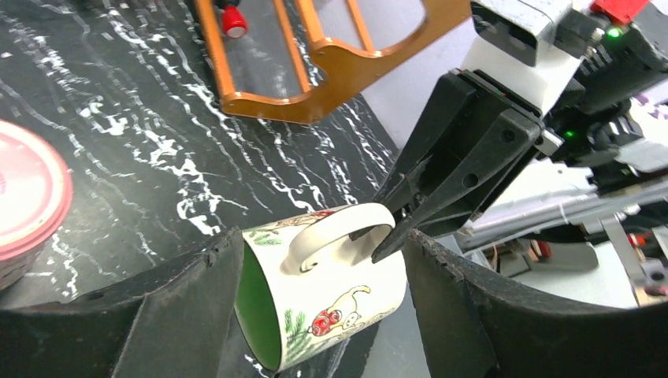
Operator: I'd like the distance from the camera to the spot at pixel (56, 169). In cm, please. Roughly is fine.
Robot: 20 centimetres, roughly.
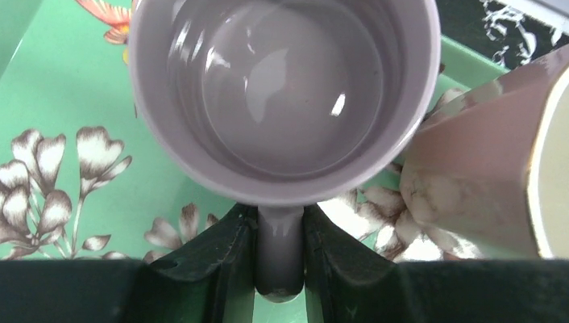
Operator: I'd like the distance from the camera to the spot at pixel (52, 6). In cm, please. Roughly is fine.
Robot: 19 centimetres, roughly.
